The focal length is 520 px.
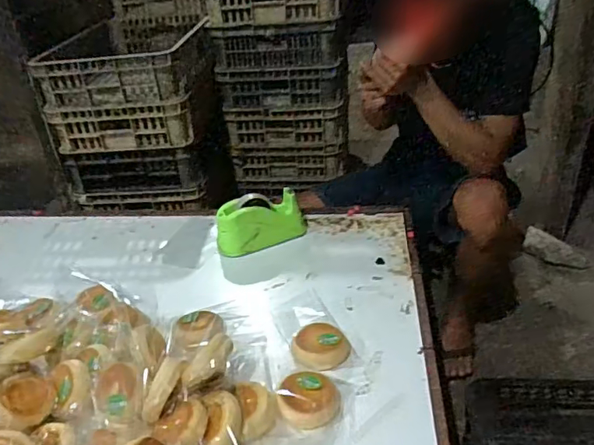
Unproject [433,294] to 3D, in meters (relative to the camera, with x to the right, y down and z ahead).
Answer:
(0.337, 0.179, 1.318)

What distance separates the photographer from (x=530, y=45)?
3.532ft

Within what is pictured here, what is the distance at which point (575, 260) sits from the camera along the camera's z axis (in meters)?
1.571

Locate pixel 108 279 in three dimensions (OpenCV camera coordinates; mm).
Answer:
(-414, 126, 1116)

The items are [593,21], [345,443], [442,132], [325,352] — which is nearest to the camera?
[345,443]

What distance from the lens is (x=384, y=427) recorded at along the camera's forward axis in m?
0.748

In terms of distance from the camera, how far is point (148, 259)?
3.865 ft

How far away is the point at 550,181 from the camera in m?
1.559

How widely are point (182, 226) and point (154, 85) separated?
0.392 metres

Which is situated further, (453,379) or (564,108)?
(564,108)

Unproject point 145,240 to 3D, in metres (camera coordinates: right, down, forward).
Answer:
(-0.367, 0.044, 1.237)

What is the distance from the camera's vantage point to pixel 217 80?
1.659 metres

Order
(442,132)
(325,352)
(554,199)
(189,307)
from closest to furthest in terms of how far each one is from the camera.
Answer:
(325,352)
(189,307)
(442,132)
(554,199)

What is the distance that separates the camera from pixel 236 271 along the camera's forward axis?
1111mm

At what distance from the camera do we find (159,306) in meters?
1.027

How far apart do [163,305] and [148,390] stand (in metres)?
0.313

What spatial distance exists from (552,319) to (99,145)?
126.7 cm

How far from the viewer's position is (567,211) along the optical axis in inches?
59.37

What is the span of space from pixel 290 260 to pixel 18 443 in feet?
2.033

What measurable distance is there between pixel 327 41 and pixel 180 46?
1.493ft

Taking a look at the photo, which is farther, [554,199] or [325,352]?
[554,199]

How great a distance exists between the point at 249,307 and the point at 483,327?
61.6 centimetres
